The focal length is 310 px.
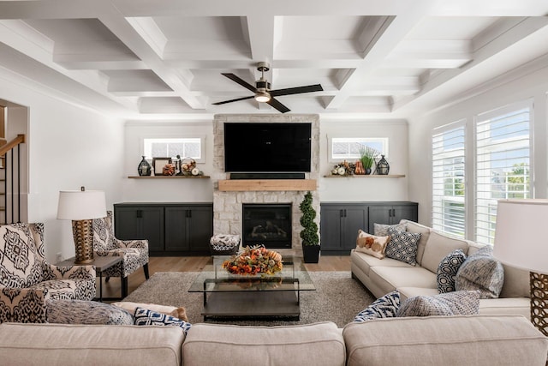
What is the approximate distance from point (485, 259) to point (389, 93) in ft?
9.21

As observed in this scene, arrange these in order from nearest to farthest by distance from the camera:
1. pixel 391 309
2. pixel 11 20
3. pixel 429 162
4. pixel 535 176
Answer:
pixel 391 309 < pixel 11 20 < pixel 535 176 < pixel 429 162

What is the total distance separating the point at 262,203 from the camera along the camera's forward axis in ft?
18.2

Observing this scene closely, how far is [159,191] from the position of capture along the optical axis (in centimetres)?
605

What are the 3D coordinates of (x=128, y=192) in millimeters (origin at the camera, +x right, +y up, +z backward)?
(-2877, -186, -6043)

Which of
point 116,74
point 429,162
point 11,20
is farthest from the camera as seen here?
point 429,162

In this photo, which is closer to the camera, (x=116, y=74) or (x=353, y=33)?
(x=353, y=33)

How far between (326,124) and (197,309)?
419 centimetres

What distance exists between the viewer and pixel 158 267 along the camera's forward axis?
4922 millimetres

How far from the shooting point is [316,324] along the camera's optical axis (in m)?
1.21

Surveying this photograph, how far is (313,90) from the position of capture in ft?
9.99

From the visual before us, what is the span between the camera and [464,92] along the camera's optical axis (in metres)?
4.09

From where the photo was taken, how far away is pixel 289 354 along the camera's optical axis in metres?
1.06

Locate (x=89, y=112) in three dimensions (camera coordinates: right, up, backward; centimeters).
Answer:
(-294, 112, -488)

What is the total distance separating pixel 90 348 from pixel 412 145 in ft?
19.6

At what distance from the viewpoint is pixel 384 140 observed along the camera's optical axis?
20.1 feet

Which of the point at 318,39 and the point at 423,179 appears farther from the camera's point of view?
the point at 423,179

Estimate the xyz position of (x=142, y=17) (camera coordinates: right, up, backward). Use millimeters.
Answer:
(-1036, 1302, -2416)

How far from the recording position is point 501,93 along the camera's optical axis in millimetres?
3549

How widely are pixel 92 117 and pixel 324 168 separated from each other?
4184 mm

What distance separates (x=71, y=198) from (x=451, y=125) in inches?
198

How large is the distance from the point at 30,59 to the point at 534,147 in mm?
5041

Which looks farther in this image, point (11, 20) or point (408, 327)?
point (11, 20)
